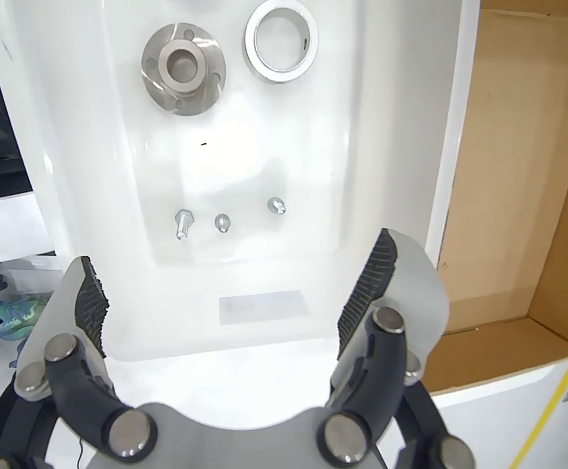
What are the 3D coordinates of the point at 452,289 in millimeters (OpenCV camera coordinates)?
(174, 59, 317)

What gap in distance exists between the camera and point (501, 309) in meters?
0.348

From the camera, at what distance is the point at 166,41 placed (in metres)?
0.174

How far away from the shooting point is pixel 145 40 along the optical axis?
17.9 centimetres

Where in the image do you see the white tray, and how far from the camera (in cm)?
(71,115), 18.2 cm

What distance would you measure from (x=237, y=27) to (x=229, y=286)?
0.667ft

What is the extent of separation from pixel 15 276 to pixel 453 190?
3.938 ft

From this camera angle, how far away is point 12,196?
468mm

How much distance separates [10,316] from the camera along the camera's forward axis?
77.3cm

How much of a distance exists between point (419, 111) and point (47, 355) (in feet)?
0.659

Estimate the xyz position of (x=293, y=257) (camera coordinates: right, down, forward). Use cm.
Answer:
(0.6, 2.2, 26.4)

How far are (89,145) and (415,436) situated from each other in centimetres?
24.3

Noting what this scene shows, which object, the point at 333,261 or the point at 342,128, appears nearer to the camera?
the point at 342,128

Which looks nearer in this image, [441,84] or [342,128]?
[441,84]

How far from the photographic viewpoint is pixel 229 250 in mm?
247

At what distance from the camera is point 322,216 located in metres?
0.255

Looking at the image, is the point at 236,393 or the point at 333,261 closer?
the point at 333,261

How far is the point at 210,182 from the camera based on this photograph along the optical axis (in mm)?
222
